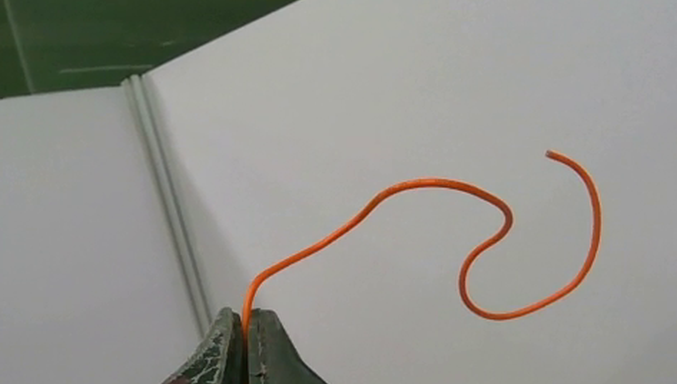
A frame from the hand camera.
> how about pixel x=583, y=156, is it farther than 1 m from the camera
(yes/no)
No.
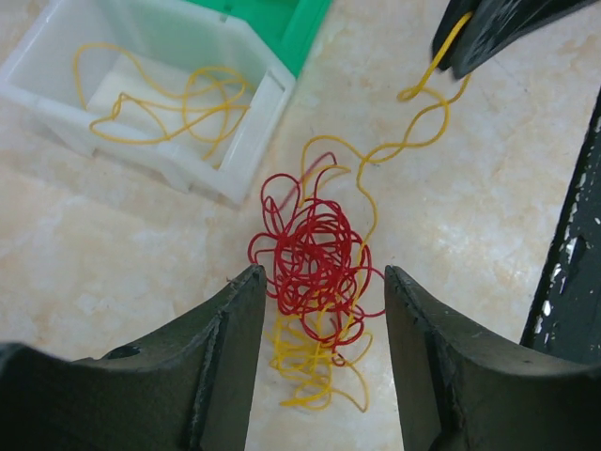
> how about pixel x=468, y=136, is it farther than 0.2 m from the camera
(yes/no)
Yes.
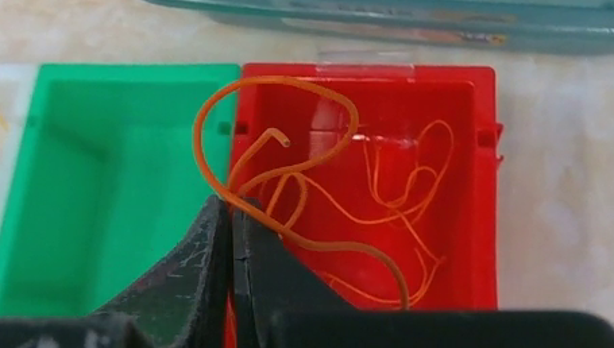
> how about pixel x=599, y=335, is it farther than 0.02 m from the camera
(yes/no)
Yes.
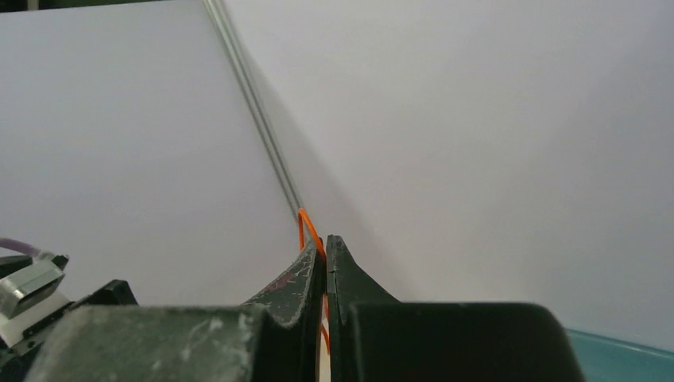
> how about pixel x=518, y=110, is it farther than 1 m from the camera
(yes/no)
No.
